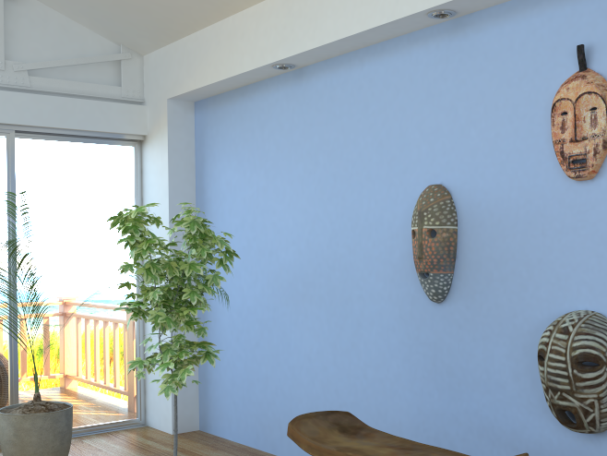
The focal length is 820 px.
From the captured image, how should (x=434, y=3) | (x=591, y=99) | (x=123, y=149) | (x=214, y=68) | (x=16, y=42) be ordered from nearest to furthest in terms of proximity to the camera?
(x=591, y=99), (x=434, y=3), (x=214, y=68), (x=16, y=42), (x=123, y=149)

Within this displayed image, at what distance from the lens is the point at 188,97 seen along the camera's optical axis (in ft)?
17.7

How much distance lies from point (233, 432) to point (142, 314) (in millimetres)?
1925

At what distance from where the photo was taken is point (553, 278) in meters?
3.18

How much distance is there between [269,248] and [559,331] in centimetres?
216

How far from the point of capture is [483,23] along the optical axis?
349 cm

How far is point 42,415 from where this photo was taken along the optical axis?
4.27 meters

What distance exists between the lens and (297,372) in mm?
4570

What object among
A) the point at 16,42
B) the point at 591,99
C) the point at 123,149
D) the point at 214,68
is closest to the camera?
the point at 591,99

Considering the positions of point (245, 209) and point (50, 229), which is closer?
point (245, 209)

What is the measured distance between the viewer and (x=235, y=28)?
4.74 m

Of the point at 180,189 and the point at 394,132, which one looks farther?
the point at 180,189

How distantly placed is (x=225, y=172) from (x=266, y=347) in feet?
3.80

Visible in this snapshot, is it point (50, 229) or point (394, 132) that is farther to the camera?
point (50, 229)

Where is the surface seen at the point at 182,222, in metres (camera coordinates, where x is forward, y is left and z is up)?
(3.55, 0.52, 0.03)

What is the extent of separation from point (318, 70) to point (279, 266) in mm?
1126

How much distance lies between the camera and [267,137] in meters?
4.82

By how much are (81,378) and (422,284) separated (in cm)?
279

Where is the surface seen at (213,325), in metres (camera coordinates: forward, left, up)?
(5.33, 0.58, -0.63)

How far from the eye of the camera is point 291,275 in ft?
15.2

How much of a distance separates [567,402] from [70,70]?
3928 millimetres

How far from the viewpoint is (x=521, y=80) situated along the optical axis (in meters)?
3.32

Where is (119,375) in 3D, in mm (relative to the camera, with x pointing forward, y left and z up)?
(5610, 1255, -1006)
